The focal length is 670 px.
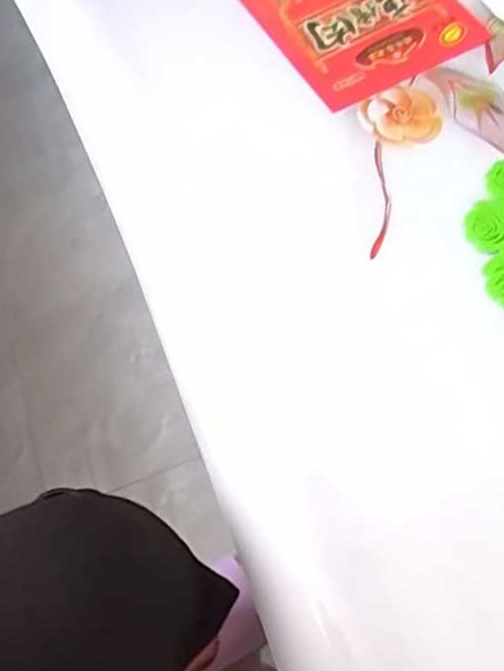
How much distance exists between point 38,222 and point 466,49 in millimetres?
763

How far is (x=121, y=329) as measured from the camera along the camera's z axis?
36.55 inches

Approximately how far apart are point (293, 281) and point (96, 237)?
0.564 metres

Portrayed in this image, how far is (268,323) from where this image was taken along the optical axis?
1.678ft

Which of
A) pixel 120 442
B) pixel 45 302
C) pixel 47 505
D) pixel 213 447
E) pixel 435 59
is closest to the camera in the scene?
pixel 47 505

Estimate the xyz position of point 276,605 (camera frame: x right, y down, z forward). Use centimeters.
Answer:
(1.7, 18.6, 45.9)

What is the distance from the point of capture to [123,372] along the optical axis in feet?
2.996

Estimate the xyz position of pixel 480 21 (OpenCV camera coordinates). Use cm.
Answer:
(20.7, -28.5, 60.8)

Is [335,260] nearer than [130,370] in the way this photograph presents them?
Yes

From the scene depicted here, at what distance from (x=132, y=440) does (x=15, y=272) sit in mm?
349

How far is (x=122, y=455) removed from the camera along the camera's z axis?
2.889 ft

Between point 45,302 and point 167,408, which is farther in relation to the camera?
point 45,302

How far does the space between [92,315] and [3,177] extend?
1.268 feet

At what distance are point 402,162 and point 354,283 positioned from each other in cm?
11.5

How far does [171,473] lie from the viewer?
865 mm

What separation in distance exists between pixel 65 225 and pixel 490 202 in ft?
2.341

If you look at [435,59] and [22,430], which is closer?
[435,59]

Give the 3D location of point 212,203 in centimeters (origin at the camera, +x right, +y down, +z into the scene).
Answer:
(-3.1, -10.0, 51.1)

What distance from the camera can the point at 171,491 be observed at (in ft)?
2.789

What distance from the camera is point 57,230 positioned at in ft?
3.411

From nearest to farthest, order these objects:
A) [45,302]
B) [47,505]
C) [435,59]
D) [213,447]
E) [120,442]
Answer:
[47,505] < [213,447] < [435,59] < [120,442] < [45,302]

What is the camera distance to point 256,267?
523 mm

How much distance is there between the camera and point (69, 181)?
1.117 metres
